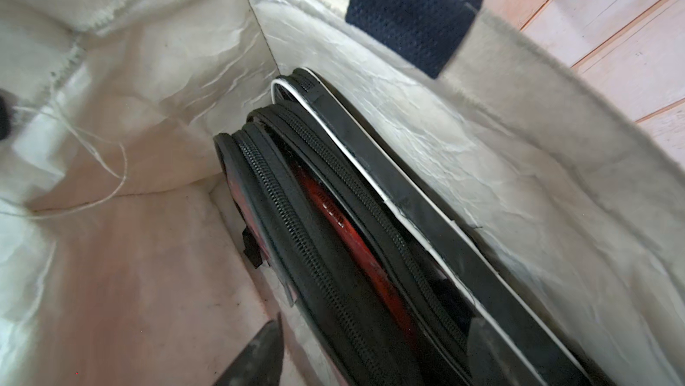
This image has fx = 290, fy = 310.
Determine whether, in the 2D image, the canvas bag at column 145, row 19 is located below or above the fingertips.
above
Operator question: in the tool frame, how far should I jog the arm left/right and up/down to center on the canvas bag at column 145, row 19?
left 8.6 centimetres, up 8.7 centimetres
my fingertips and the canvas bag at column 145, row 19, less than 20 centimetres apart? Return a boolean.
true
